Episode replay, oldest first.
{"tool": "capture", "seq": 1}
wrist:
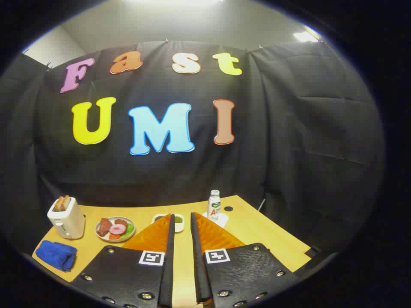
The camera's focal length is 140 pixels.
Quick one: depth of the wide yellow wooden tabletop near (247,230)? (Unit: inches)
19.4
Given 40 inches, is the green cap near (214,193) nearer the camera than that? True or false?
True.
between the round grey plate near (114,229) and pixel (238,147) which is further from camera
pixel (238,147)
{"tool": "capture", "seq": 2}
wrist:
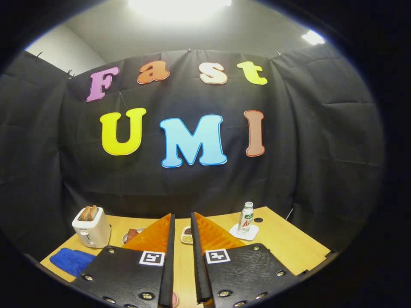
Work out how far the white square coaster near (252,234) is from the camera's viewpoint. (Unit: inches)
19.4
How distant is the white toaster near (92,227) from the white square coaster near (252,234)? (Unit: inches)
24.6
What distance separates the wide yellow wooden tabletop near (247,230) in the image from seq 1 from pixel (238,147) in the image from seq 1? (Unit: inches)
20.4
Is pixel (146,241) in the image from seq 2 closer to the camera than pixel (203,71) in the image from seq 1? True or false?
True.
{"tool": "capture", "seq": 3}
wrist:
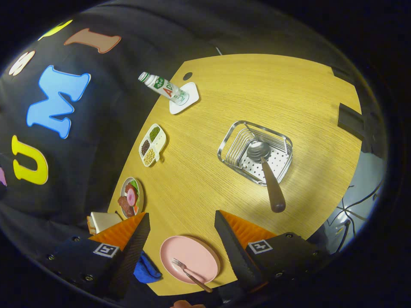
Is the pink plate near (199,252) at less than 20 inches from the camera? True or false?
True.
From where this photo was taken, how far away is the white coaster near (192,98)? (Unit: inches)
17.9
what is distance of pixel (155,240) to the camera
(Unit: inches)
12.6
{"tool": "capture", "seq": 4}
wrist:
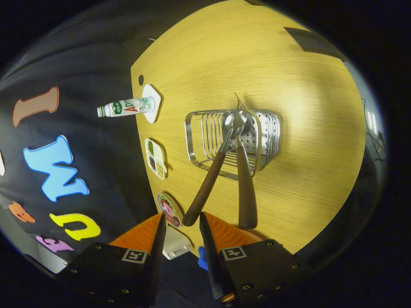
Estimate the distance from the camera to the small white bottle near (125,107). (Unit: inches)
14.3
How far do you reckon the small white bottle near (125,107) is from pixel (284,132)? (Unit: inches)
16.7
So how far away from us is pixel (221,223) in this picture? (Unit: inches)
4.3
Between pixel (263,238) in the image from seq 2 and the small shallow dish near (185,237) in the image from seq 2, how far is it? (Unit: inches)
13.2
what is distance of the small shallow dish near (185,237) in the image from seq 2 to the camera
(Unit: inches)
18.1
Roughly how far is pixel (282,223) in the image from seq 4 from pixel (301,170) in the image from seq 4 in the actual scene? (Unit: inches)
4.4
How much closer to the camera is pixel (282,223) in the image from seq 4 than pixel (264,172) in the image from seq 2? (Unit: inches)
23.1
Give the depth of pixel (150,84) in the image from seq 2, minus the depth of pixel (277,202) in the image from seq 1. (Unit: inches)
-4.8
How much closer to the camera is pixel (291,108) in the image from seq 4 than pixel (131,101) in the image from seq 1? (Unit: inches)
17.2
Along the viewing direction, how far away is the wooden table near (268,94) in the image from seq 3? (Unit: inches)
11.7
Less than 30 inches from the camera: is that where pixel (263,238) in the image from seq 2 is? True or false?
True.
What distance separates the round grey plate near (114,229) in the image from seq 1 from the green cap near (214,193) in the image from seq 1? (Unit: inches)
17.4
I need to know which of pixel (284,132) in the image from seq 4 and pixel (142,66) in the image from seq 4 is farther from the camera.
pixel (142,66) in the image from seq 4
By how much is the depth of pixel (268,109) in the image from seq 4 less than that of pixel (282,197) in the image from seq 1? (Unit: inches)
22.2
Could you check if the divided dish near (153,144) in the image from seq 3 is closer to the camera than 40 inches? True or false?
True.
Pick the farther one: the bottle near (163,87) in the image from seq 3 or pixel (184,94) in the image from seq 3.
pixel (184,94) in the image from seq 3
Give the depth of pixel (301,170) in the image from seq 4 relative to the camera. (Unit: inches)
6.2
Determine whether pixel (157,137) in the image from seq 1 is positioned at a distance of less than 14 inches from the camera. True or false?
False.
